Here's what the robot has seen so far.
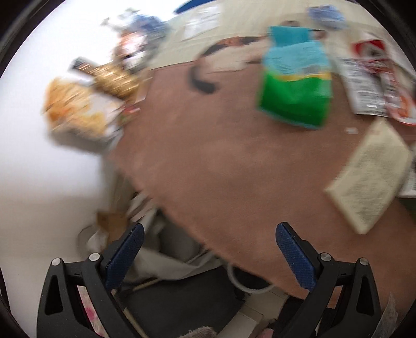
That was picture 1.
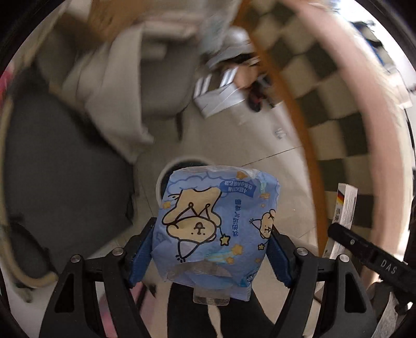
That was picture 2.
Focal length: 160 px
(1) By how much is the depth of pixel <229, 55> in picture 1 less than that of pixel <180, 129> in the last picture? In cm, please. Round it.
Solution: 38cm.
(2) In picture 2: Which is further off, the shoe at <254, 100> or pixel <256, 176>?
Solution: The shoe at <254, 100>.
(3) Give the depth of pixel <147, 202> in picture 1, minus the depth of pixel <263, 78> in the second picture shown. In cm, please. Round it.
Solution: -21cm.
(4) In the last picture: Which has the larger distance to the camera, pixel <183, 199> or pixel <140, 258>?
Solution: Pixel <183, 199>.
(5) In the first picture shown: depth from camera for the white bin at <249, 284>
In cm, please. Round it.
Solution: About 63cm.
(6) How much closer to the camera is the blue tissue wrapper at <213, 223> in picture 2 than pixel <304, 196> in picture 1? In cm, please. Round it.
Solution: 7cm.
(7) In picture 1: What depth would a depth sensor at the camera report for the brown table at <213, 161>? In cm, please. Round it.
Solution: About 24cm.
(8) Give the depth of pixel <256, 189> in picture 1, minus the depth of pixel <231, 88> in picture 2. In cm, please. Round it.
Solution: -63cm.
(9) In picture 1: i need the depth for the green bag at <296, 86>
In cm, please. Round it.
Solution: About 14cm.
